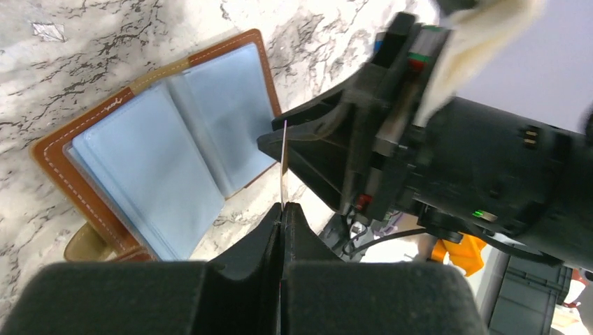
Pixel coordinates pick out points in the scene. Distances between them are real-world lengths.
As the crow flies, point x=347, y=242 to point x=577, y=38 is 45.3 cm.
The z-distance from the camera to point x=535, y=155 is 12.5 cm.
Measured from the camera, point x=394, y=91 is 11.6 cm away.
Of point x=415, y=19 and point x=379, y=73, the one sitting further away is point x=415, y=19.
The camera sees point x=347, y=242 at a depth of 39.8 cm.
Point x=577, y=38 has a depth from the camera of 44.2 cm.
